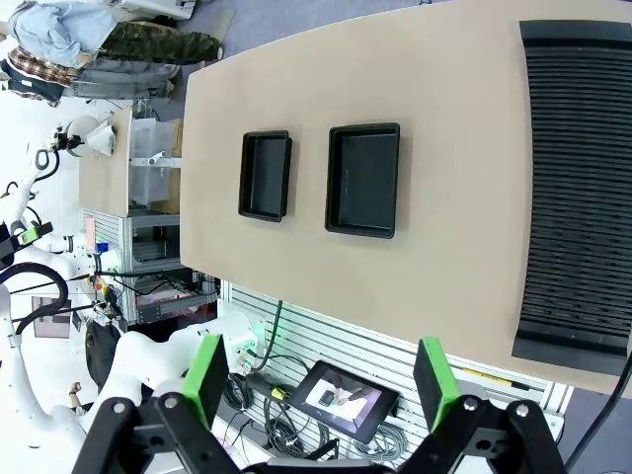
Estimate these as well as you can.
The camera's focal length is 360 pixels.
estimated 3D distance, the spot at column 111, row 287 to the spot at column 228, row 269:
137 cm
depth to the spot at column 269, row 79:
75 cm
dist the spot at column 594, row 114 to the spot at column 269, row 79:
66 cm
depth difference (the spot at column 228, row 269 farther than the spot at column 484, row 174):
41 cm
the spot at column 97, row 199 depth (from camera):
201 cm
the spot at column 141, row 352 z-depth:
81 cm
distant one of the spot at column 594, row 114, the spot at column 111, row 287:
the spot at column 111, row 287
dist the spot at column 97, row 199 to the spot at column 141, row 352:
166 cm
